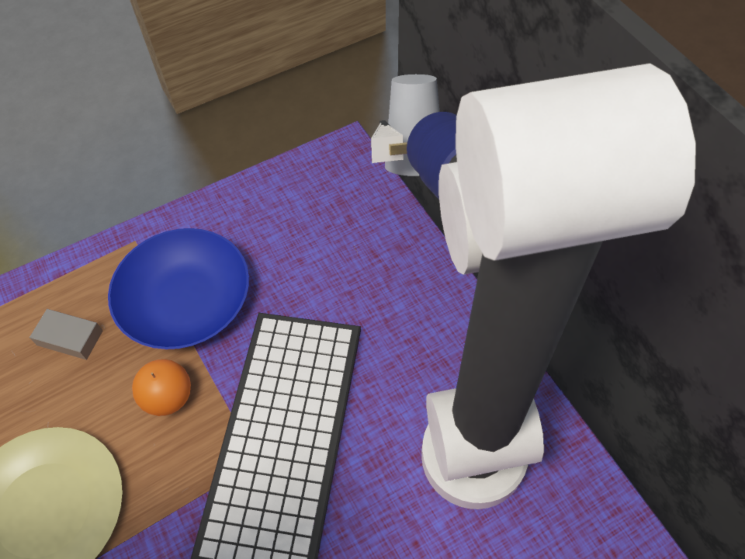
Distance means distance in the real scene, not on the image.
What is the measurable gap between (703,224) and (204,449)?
571 mm

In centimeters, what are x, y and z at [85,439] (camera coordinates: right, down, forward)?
(-32.5, 18.1, 80.9)

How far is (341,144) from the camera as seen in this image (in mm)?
1049

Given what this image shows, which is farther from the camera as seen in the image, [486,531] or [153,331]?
[153,331]

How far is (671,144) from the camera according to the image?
0.339 metres

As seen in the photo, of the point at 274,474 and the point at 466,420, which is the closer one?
the point at 466,420

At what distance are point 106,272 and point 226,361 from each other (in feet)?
0.706

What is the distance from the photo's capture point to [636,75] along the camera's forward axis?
35.5 cm

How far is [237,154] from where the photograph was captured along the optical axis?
2.139 meters

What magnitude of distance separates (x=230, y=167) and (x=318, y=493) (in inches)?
59.04

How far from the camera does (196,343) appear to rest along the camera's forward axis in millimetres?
846

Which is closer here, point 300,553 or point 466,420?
point 466,420

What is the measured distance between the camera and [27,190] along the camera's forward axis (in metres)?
2.082

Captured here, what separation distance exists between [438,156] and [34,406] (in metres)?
0.570

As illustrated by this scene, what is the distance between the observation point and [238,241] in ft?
3.162

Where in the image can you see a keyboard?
[280, 442]

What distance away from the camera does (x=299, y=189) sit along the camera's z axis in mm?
1008

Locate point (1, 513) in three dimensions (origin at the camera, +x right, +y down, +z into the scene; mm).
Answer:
(-405, 255, 778)
